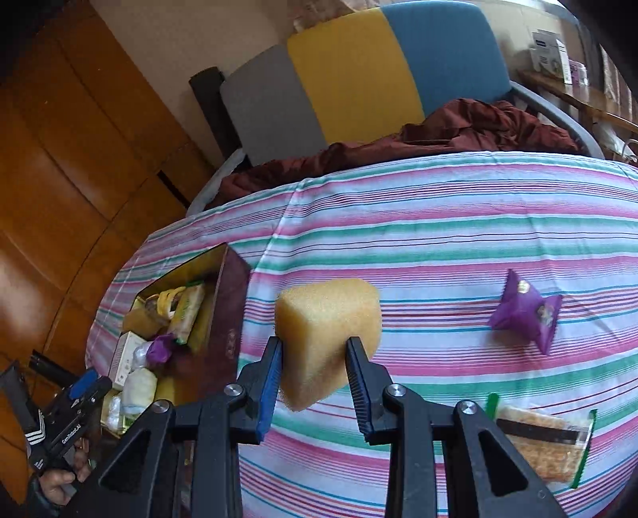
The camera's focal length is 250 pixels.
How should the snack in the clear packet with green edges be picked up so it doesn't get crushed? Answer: Gently, by the packet's edges
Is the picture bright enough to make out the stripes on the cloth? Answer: Yes, the light is good enough to see the coloured stripes clearly.
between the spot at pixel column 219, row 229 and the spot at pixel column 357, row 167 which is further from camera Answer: The spot at pixel column 219, row 229.
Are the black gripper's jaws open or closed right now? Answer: Open
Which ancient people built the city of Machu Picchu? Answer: The Incas
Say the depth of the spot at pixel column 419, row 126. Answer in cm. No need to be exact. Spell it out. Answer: Forty-three centimetres.
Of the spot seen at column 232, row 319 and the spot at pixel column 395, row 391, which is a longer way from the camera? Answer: The spot seen at column 232, row 319.
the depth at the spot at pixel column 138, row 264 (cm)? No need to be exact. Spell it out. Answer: Seventy centimetres.
